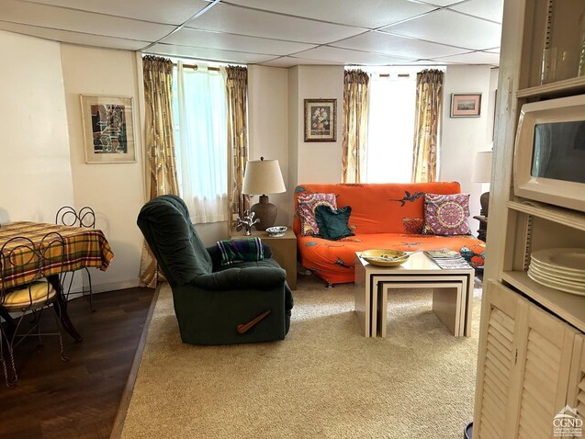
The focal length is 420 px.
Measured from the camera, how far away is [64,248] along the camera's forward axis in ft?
9.14

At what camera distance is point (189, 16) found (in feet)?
9.29

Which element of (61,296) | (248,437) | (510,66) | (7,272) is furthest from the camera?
(61,296)

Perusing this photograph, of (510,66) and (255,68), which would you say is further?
(255,68)

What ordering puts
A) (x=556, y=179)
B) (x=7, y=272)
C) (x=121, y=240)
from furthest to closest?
(x=121, y=240) > (x=7, y=272) > (x=556, y=179)

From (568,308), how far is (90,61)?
4.04 m

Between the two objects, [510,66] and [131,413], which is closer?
[510,66]

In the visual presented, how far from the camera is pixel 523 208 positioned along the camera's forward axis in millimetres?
1401

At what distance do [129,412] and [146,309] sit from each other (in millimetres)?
1535

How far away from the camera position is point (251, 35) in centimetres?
334

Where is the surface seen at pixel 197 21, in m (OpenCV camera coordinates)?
(-0.67, -1.41, 2.96)

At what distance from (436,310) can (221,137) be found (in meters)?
2.80

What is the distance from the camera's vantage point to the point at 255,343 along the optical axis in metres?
2.97

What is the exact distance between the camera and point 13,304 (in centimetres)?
256

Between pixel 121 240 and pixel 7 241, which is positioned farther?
pixel 121 240

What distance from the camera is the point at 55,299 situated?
2.81m

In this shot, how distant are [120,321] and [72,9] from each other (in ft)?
7.62

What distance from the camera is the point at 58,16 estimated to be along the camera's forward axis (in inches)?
111

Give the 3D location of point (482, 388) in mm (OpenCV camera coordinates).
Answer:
(745, 664, 1634)

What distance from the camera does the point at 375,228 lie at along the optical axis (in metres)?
4.58

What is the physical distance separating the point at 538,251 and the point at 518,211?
18 centimetres

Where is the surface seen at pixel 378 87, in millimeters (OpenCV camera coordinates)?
(1016, -1551, 4909)

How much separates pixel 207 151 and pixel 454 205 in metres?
2.71
